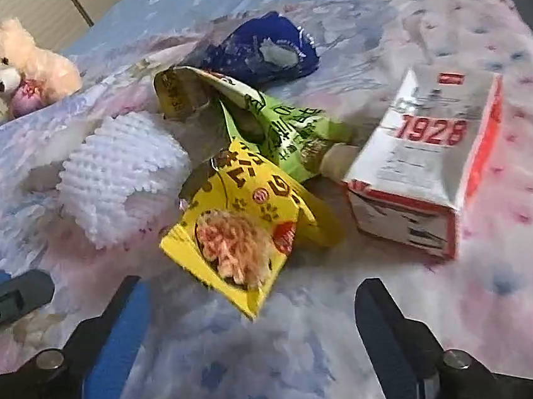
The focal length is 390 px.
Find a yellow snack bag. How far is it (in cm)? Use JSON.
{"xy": [247, 227], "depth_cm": 14.3}
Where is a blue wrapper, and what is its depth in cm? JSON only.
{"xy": [259, 50], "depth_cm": 24.4}
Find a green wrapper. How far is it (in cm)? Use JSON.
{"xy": [279, 128], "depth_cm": 19.1}
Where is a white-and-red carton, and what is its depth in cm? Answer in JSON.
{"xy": [424, 159], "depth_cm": 13.7}
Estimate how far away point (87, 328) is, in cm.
8.8
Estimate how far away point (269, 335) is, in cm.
14.8
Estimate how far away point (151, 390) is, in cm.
15.0
